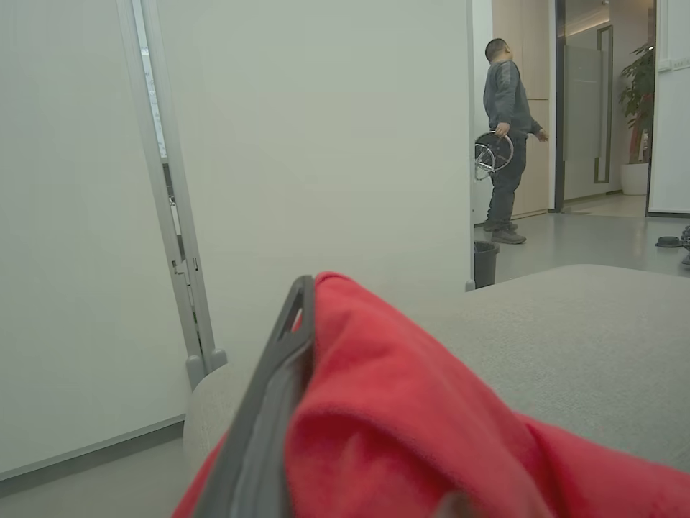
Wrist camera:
The point at (522, 29) has a depth from the camera of 134.4 inches.
From the viewpoint of this photo, the point at (617, 259) is 92.9 inches away.
The point at (27, 252) and the point at (582, 240) differ in depth, and the closer of them is the point at (27, 252).
Checking the point at (80, 24) against the point at (367, 84), the farther from the camera turns out to be the point at (367, 84).
The distance between the lens and the point at (246, 98) is 34.8 inches.
The segment joining the point at (80, 24) and the point at (246, 98) has a length of 15.3 inches.
Between the point at (367, 84) and the point at (582, 240), the distance is 98.1 inches.
The point at (27, 252) lies at a distance from the point at (522, 29) of about 164.7 inches.
